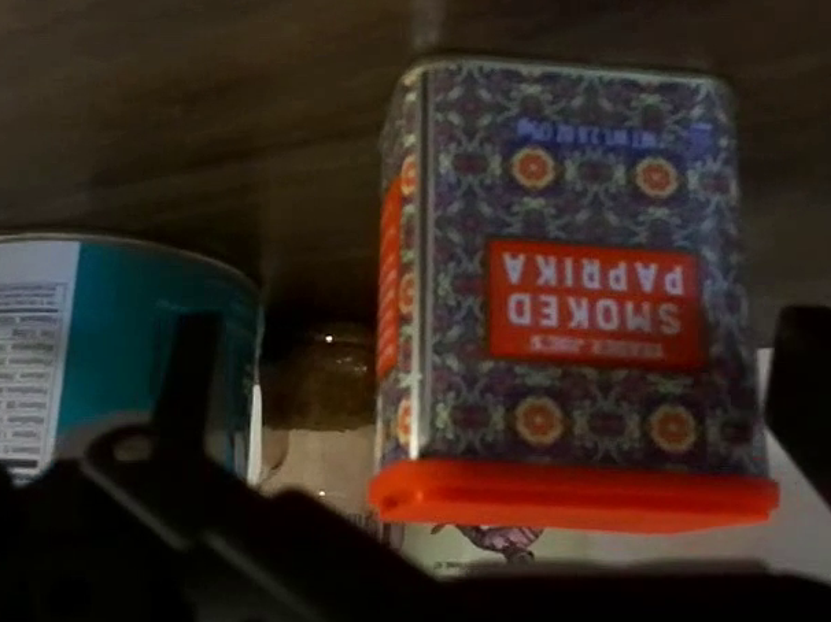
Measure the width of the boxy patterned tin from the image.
60 mm.
